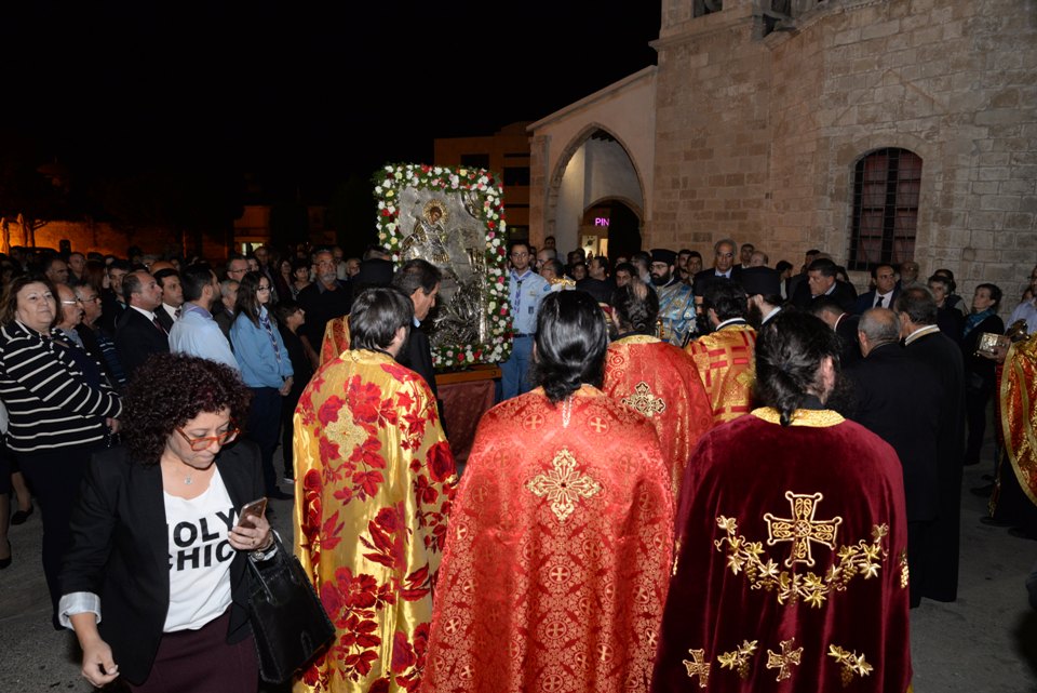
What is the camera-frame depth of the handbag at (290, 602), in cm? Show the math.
Edges: (277, 535), (303, 671)
Real size across the view ≈ 34.9 cm
Apparent size = √((303 − 277)² + (671 − 535)²) = 138 px
Focal length ≈ 690 px
Depth = focal length × real size ÷ apparent size = 690 × 34.9 ÷ 138 = 174.5 cm
